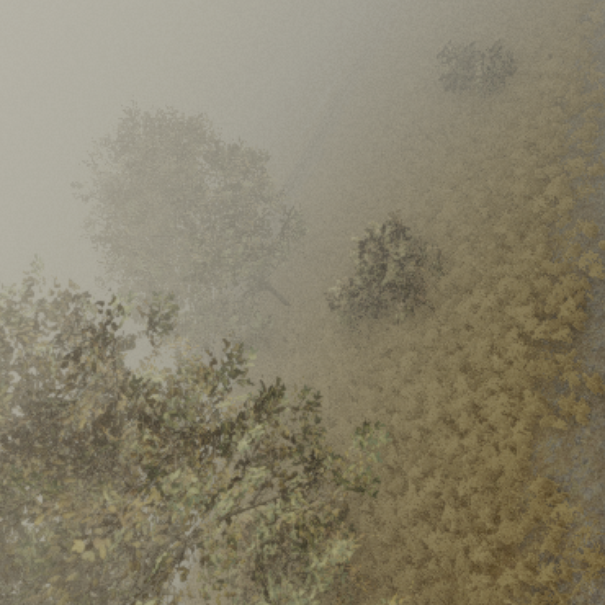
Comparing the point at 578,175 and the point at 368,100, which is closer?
the point at 578,175

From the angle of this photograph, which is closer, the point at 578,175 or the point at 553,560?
the point at 553,560

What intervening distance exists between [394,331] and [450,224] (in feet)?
19.6

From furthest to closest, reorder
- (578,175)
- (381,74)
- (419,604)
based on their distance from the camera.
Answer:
1. (381,74)
2. (578,175)
3. (419,604)

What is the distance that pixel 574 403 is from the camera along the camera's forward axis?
13560 millimetres

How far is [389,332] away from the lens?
2200cm

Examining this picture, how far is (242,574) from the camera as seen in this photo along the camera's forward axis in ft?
48.6

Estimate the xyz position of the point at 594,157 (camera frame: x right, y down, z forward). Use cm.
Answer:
(1035, -526, 1872)

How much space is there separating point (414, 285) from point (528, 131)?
28.6 feet

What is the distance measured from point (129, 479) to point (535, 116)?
887 inches

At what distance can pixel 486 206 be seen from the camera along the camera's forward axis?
22.4 meters

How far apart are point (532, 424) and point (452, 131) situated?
19.0 meters

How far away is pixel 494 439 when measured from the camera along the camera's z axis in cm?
1488

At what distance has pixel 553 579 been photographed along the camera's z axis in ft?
38.5

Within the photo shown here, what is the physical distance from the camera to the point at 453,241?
70.8ft

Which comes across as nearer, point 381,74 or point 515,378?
point 515,378

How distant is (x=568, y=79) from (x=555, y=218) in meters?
8.83

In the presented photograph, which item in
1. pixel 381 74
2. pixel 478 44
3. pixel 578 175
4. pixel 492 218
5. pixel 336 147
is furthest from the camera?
pixel 381 74

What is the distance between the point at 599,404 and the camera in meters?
13.3
